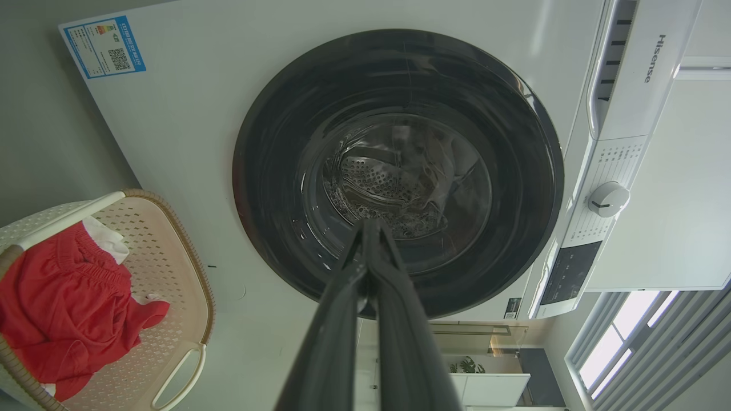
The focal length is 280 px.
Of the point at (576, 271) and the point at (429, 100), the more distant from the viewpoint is the point at (576, 271).
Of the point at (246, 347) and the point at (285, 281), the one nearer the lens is the point at (285, 281).
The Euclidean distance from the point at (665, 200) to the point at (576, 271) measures 18.7cm.
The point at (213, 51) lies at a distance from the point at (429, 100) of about 28.3cm.
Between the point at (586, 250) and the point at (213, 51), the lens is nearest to the point at (213, 51).
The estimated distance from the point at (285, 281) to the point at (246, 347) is 46.6cm.
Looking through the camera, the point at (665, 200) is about 45.3cm away.
